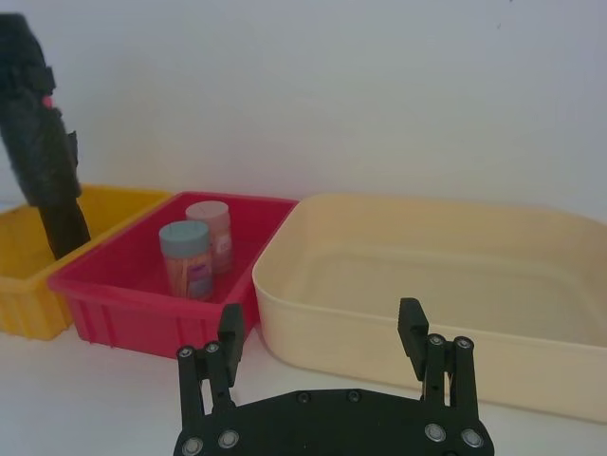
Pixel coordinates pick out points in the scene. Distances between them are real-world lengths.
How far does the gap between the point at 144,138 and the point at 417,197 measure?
1.346ft

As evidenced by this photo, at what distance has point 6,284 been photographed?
32.1cm

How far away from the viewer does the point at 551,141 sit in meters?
0.442

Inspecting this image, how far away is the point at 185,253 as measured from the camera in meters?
0.367

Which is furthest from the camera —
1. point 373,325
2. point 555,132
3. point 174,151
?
point 174,151

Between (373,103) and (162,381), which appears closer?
(162,381)

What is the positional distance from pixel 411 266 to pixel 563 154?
0.227m

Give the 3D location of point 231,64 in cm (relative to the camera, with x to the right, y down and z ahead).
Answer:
(-9.6, -21.5, 48.7)

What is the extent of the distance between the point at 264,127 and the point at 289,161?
5.8cm

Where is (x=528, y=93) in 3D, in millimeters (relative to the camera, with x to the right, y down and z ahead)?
(257, -155, 425)

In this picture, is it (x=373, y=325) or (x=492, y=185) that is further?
(x=492, y=185)

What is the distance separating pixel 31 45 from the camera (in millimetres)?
318

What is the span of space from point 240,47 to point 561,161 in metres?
0.423

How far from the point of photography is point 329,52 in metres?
0.455

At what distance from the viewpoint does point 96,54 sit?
519 mm

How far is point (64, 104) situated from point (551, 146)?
2.239ft

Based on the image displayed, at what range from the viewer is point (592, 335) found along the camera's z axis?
367 mm

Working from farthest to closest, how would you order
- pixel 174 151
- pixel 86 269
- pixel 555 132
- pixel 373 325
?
pixel 174 151
pixel 555 132
pixel 86 269
pixel 373 325

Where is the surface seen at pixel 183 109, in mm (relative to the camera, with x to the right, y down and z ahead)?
(-173, -168, 529)

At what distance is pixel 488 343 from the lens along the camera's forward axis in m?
0.252

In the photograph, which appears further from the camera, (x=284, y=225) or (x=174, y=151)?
(x=174, y=151)

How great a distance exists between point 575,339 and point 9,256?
0.642m

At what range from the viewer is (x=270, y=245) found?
36.6 cm
